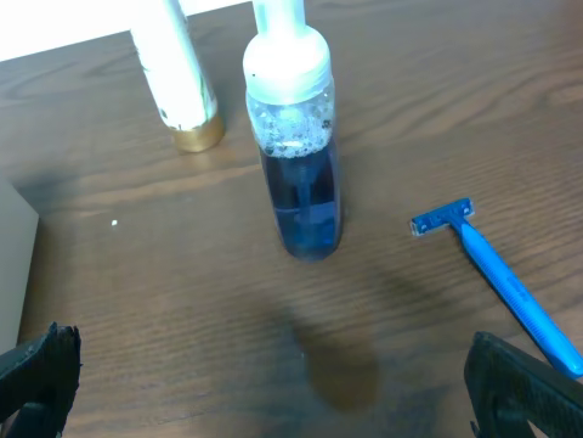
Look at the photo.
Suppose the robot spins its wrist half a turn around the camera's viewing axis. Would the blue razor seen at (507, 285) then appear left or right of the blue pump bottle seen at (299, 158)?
left

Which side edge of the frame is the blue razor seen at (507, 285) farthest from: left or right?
left

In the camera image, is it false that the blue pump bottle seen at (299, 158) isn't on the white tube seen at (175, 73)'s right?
yes

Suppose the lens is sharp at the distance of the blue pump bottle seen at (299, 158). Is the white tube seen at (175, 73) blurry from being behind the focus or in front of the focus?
behind the focus

